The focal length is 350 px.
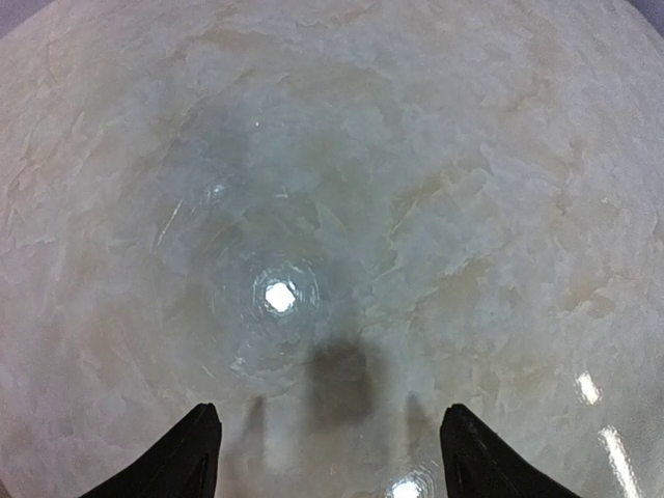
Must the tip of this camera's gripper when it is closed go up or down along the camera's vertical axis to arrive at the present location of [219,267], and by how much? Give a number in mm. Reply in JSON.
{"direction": "up", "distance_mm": 41}

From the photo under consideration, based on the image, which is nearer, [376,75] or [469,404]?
[469,404]

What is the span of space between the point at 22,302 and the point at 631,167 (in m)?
0.45

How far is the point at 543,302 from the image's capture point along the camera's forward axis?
0.581 feet

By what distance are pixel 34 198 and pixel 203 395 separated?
6.67 inches

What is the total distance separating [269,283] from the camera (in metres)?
0.17

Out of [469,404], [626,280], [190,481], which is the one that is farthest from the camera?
[626,280]

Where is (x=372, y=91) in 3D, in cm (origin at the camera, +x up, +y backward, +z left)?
(9.4, -20.5, -2.7)

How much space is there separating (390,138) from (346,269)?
0.267 ft

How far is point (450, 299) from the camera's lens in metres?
0.17

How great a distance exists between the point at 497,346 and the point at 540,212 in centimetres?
8.7

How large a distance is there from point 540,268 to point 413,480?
0.14 metres

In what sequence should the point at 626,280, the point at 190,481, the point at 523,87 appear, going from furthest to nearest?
the point at 523,87 → the point at 626,280 → the point at 190,481

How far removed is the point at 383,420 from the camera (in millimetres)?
158

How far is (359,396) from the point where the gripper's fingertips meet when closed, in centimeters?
7.3

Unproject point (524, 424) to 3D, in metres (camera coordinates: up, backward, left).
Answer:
(-0.101, -0.159, -0.109)

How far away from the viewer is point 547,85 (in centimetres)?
22.1

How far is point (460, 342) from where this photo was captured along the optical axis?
0.555 feet

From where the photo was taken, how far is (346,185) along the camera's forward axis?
18.8 cm

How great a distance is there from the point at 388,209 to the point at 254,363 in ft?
0.34

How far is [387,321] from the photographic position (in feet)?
0.56

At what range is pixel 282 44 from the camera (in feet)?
0.70

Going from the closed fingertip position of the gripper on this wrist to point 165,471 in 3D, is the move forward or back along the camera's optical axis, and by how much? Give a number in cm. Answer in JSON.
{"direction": "back", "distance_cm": 3.4}

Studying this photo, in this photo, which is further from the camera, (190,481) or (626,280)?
(626,280)

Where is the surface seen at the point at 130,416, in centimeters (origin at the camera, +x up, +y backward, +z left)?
(-9.0, -14.9, 10.4)

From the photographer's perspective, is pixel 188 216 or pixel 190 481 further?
pixel 188 216

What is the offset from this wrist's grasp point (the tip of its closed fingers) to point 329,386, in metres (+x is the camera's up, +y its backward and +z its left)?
(-0.016, -0.068, 0.000)
